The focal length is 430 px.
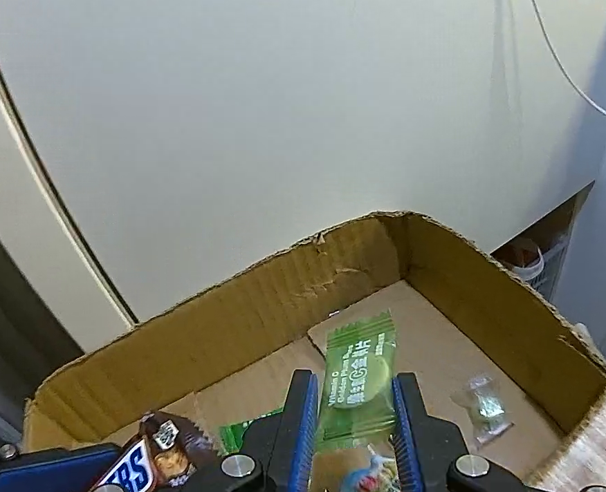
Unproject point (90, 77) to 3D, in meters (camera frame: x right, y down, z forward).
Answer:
(-0.111, -0.088, 0.190)

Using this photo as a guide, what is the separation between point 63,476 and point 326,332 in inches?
7.00

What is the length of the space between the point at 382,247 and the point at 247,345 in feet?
0.339

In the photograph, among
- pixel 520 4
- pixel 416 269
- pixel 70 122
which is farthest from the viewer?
pixel 520 4

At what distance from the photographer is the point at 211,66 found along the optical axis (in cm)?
22.0

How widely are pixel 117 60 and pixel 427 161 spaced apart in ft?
0.822

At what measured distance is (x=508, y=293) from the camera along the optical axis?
0.196 meters

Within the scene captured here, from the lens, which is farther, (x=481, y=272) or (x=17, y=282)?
(x=17, y=282)

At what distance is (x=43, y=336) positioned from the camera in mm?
366

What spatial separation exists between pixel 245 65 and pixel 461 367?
21.3 cm

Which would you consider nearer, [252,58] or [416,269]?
[252,58]

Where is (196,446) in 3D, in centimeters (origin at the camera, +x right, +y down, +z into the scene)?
(-3.6, 6.5, 12.6)

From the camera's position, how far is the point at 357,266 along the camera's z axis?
10.48 inches

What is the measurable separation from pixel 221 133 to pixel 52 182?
103 mm

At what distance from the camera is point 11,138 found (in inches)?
6.94

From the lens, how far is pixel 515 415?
192 millimetres

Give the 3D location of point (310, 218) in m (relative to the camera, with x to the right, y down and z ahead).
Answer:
(0.005, -0.021, 0.312)

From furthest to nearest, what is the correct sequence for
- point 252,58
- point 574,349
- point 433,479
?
point 252,58
point 574,349
point 433,479

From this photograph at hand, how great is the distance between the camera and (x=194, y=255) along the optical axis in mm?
277

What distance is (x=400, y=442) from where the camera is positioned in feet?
0.293

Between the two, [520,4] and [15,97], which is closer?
[15,97]

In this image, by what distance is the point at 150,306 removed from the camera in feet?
0.906

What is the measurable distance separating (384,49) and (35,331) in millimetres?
398
